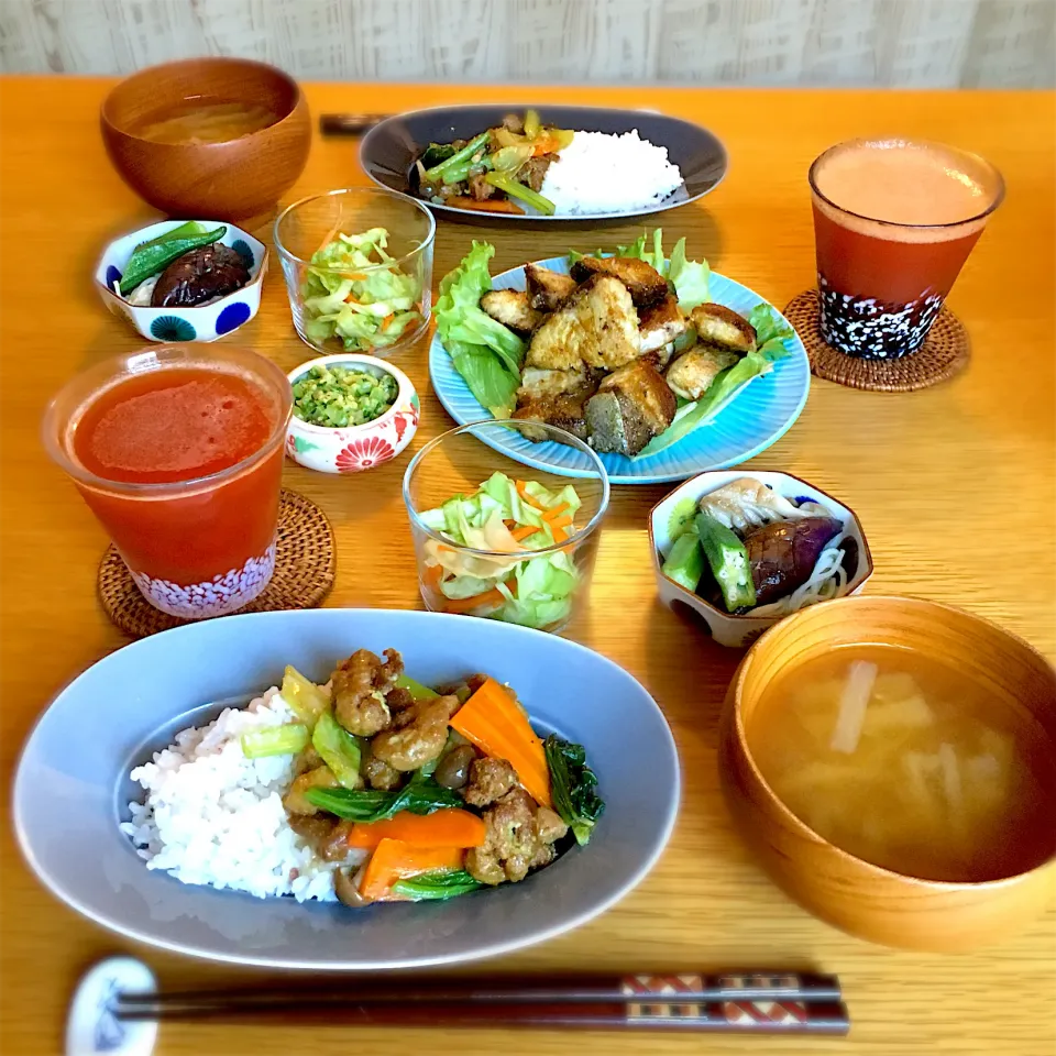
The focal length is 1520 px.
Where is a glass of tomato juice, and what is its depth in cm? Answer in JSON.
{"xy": [179, 468], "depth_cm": 58.4}
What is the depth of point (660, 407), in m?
0.697
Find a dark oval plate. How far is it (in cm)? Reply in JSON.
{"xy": [469, 122], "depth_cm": 93.2}
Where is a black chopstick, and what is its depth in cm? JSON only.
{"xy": [531, 1018], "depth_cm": 49.5}
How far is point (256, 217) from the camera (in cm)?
87.5
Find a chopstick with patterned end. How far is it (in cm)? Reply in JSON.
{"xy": [536, 1005], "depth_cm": 49.7}
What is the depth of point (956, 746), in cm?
52.4
